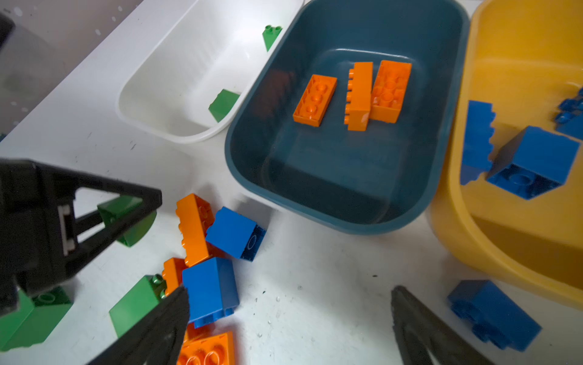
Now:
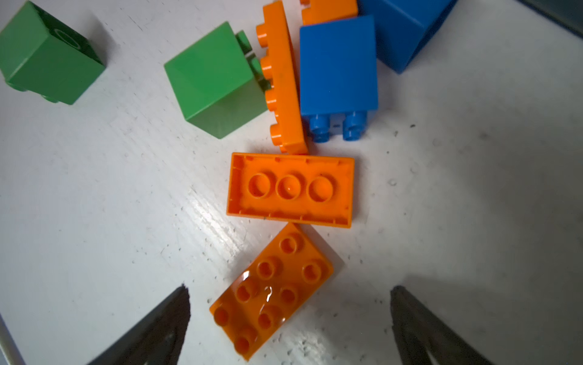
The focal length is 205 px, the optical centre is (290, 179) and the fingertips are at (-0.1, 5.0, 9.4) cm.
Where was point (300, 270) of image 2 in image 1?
out of view
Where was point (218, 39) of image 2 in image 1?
[139, 287]
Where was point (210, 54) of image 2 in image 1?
[135, 297]
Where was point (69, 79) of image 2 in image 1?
[44, 326]
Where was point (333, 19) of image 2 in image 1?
[198, 263]
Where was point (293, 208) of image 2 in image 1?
out of view
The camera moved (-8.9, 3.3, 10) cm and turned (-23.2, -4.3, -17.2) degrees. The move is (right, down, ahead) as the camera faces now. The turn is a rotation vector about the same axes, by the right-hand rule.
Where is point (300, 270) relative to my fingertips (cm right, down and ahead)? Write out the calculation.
Match in image 1: out of view, so can't triangulate
Depth ≈ 10.3 cm
Right of the camera ≈ 0.5 cm
Down from the camera ≈ 4.3 cm
Offset = (right, down, depth) − fingertips = (0.5, 4.3, 10.3) − (-0.1, 5.0, 9.4) = (0.6, -0.7, 0.9) cm
Would closing now pinch that exact spot? maybe
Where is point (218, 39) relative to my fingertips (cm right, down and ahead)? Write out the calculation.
Match in image 1: (139, 287)
Lens distortion: small, but non-square pixels can throw off triangulation
Depth ≈ 9.7 cm
Right of the camera ≈ -3.4 cm
Down from the camera ≈ -6.2 cm
Offset = (right, down, depth) − fingertips = (-3.4, -6.2, 9.7) − (-0.1, 5.0, 9.4) = (-3.3, -11.2, 0.3) cm
Would closing now pinch that exact spot? no
